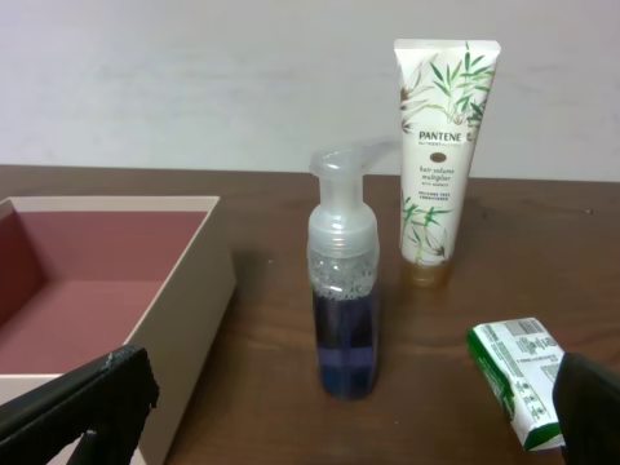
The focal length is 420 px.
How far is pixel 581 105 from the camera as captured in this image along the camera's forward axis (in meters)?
0.507

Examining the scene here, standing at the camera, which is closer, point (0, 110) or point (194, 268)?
point (194, 268)

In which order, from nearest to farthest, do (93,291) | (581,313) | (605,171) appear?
(581,313), (93,291), (605,171)

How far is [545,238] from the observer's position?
17.27 inches

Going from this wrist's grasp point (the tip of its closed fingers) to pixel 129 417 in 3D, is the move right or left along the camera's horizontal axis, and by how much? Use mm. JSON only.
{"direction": "left", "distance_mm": 46}

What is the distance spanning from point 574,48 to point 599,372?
544 mm

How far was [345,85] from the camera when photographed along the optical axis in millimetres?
553

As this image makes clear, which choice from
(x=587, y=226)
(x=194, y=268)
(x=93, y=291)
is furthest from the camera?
(x=587, y=226)

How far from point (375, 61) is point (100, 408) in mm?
528

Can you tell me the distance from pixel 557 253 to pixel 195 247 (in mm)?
355

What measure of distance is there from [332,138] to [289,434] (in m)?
0.421

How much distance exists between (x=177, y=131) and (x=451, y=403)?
0.534 m

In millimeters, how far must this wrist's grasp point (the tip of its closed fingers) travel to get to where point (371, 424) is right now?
199

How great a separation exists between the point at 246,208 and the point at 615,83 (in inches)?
19.30

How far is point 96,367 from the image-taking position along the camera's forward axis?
0.085 m

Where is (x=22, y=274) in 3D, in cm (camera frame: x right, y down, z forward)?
(-25.4, 3.7, 39.3)

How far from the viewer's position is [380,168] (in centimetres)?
60.9

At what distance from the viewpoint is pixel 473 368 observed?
0.299 meters

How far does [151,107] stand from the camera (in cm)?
62.5

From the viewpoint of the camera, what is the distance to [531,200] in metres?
0.514

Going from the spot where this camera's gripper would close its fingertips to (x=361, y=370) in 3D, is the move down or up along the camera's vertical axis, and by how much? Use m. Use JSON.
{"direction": "down", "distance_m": 0.055}

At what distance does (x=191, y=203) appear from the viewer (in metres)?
0.362

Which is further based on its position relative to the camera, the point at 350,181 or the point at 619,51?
the point at 619,51

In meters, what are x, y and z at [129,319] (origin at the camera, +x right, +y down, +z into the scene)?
(-0.152, 0.074, 0.370)

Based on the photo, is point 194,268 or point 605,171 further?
point 605,171

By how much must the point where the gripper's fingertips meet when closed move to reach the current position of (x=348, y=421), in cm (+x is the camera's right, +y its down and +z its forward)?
(1.7, 8.9, 17.8)

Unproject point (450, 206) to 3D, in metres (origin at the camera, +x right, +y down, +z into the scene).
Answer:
(0.118, -0.022, 0.342)
